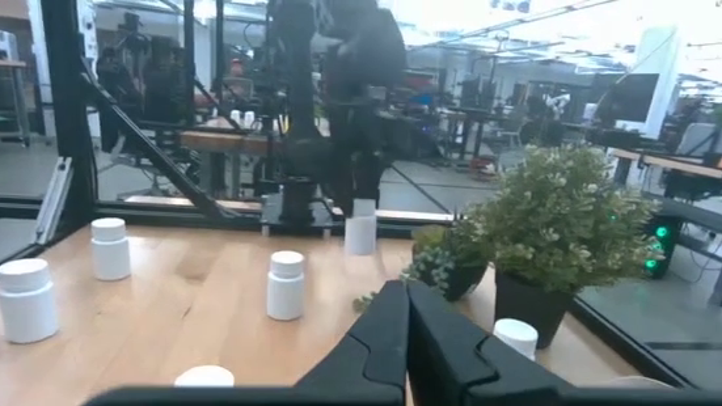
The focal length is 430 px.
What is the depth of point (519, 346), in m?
0.35
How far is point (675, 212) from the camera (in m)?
2.92
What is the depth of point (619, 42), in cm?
431.6
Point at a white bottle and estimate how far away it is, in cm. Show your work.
Pixel: (110, 242)
Edge pixels: (107, 219), (113, 279)
Size in pixels = sqrt((113 - 107)**2 + (279 - 219)**2) = 60 px
Real size ~ 7.3 cm
Depth = focal length * real size / size in pixels = 430 * 7.3 / 60 = 52.3 cm
